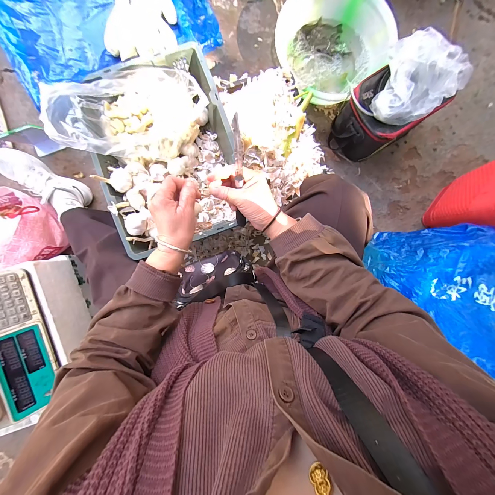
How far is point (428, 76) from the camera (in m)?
0.540
